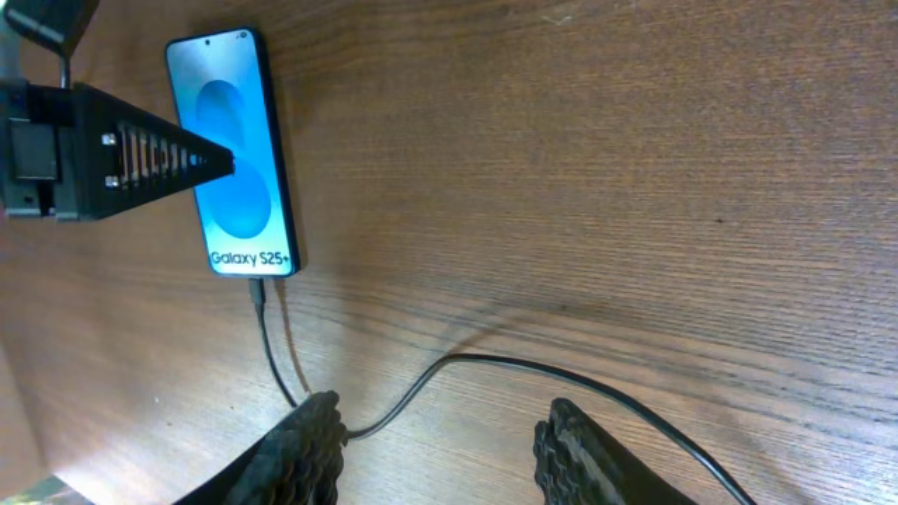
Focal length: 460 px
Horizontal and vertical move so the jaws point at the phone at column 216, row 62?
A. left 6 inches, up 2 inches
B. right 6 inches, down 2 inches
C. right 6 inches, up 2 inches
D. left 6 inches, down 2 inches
A.
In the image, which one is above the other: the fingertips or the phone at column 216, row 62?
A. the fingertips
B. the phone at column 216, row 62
B.
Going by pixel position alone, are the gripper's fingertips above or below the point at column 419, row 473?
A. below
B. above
B.
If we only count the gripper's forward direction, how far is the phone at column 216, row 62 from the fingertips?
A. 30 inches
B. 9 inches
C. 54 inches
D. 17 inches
B.
